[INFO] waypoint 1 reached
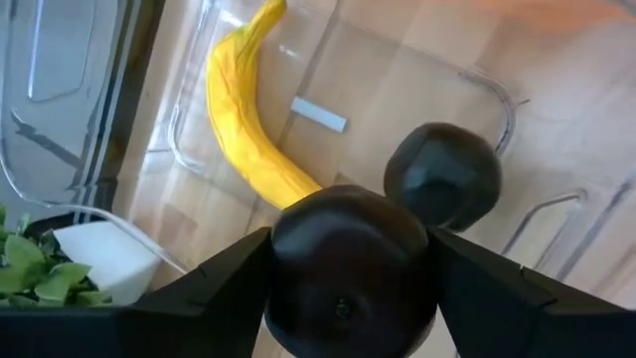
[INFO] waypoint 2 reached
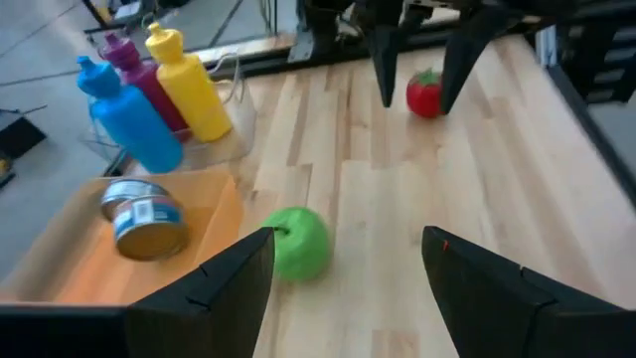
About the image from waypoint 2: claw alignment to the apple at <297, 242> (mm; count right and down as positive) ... [-34, 111]
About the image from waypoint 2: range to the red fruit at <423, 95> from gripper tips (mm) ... 398
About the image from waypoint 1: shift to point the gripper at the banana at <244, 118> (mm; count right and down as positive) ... [-59, -23]
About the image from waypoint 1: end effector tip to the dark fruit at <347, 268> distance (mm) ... 25
